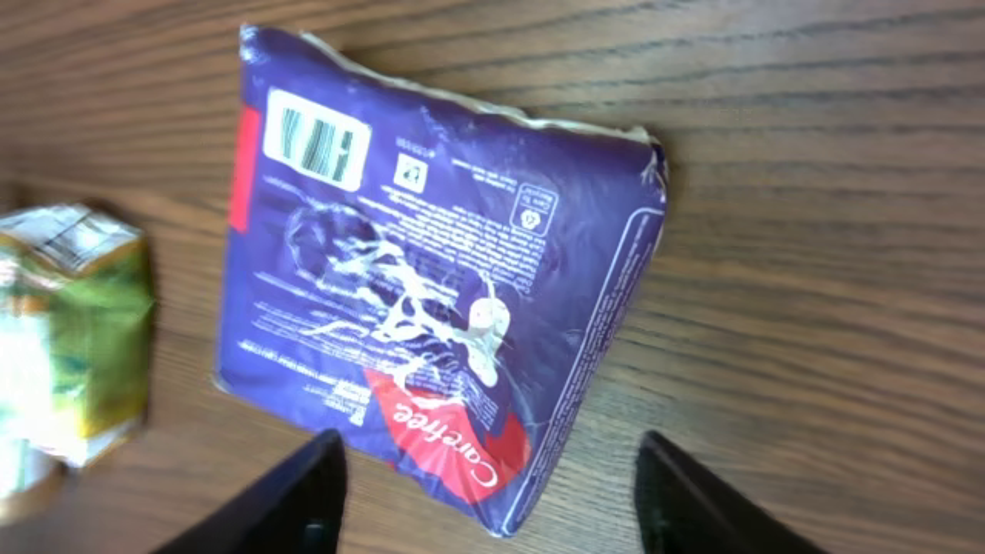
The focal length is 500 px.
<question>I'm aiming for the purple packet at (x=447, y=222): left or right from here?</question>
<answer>left</answer>
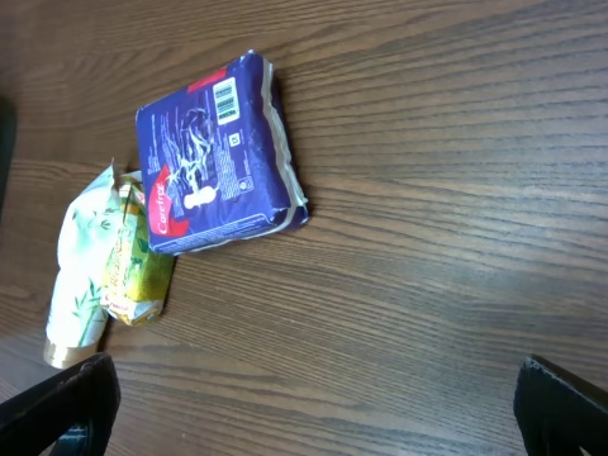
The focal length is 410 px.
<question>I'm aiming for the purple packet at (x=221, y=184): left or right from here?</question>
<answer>left</answer>
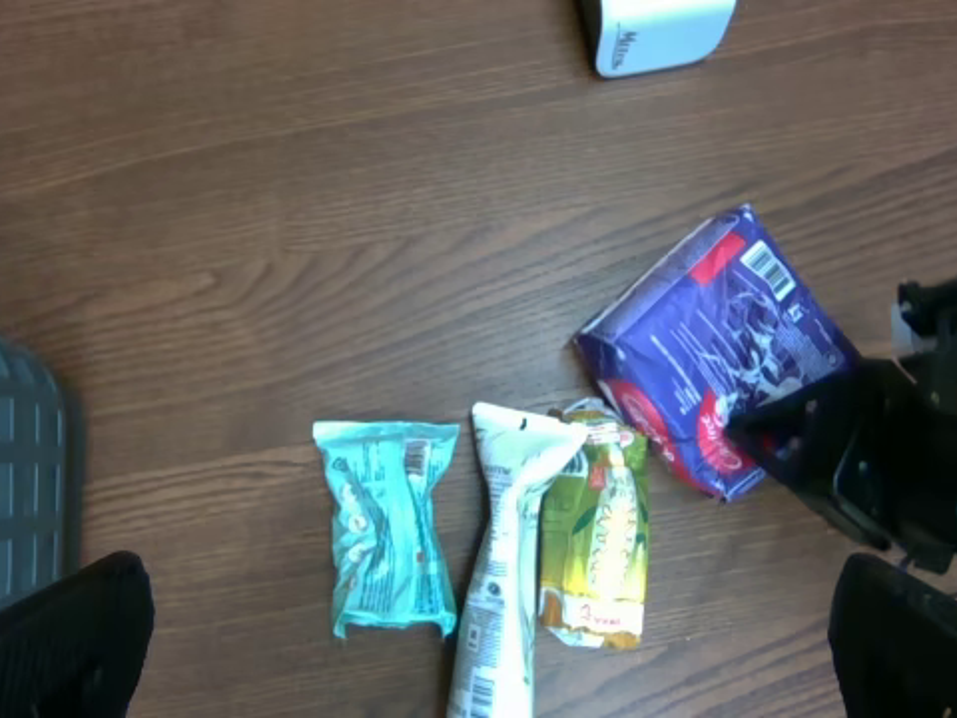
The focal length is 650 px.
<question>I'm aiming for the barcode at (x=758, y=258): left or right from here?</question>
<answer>right</answer>
